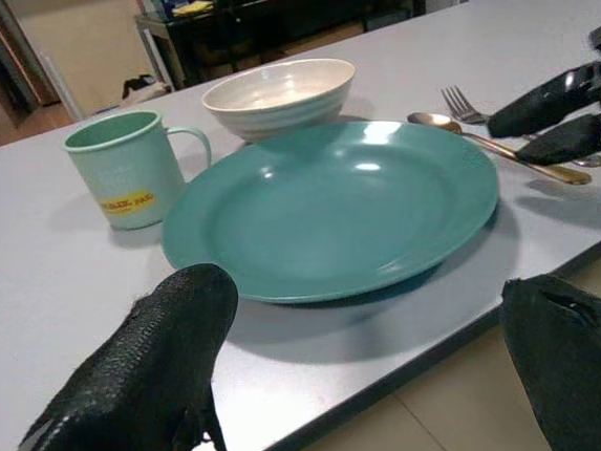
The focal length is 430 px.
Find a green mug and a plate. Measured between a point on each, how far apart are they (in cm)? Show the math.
Green mug: pixel (122, 154), depth ≈ 31.5 cm
Plate: pixel (339, 210), depth ≈ 31.6 cm
Gap in the image plane ≈ 16.6 cm
Depth gap = 31.6 - 31.5 = 0.1 cm
Distance = √(gap in the image plane² + depth gap²) = √(16.6² + 0.1²) = 16.6 cm
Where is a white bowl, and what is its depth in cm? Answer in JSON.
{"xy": [271, 86], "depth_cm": 48.3}
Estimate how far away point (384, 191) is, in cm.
32.5
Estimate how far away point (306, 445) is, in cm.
19.4
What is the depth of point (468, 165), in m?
0.298
